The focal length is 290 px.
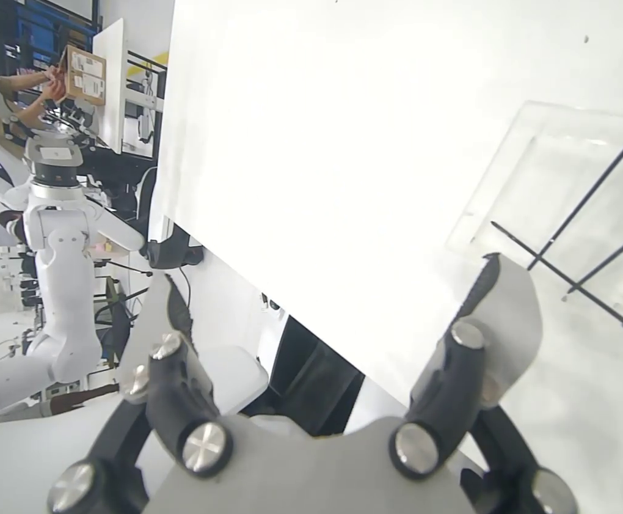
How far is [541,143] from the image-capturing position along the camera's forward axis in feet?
0.582

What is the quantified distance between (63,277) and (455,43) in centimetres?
72.2

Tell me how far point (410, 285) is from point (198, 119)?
1.753 ft

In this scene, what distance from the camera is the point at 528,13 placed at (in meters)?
0.182

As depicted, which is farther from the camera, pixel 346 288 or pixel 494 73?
pixel 346 288

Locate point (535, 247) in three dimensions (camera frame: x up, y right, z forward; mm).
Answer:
(6, 152, 181)

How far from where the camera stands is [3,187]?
1276 millimetres

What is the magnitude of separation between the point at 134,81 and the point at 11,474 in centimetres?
354.1

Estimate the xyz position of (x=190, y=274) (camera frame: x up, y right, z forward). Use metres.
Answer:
(-0.156, -1.028, 2.400)

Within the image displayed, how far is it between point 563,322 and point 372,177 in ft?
0.611

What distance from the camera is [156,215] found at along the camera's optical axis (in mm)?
1901

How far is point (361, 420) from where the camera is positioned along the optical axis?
646 millimetres

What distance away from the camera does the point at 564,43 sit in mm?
169

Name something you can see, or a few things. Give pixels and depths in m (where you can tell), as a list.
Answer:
- clear plastic sheet [511,184]
- white tabletop [352,104]: 0.287 m

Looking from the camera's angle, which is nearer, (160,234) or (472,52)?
(472,52)

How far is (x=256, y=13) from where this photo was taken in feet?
1.333

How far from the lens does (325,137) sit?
12.41 inches

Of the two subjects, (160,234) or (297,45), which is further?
(160,234)
